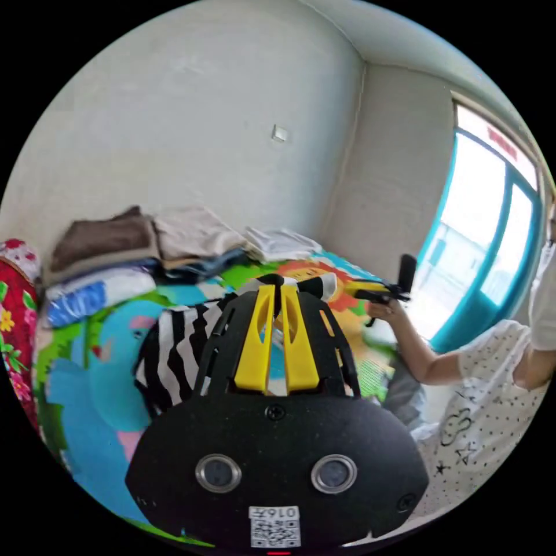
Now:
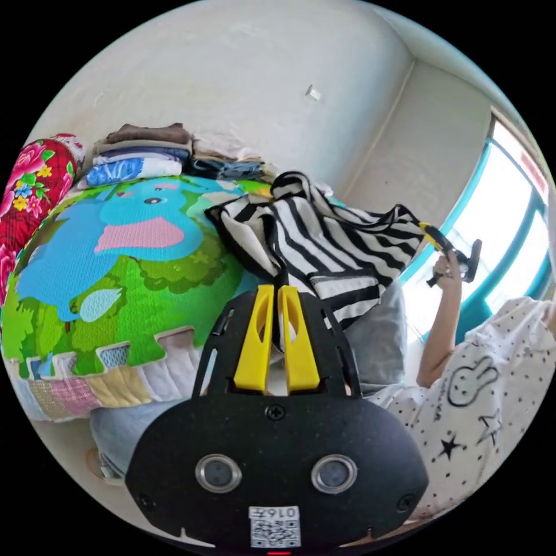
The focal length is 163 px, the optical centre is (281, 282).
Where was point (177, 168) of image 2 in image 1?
[147, 283]
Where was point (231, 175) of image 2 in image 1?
[213, 273]
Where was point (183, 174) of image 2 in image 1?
[158, 285]
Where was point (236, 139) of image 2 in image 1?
[206, 213]
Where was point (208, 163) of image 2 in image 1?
[183, 269]
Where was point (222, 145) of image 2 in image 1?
[193, 234]
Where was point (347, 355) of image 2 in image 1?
on the gripper
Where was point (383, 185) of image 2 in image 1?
[360, 211]
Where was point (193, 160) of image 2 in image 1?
[165, 269]
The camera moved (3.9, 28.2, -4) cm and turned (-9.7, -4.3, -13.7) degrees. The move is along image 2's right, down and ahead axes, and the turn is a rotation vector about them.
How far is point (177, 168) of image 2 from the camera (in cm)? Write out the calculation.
Match in image 1: (147, 283)
Lens distortion: too large to triangulate
Depth ≈ 45.8 cm
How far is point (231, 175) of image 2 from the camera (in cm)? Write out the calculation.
Match in image 1: (213, 273)
Lens distortion: too large to triangulate
Depth ≈ 58.8 cm
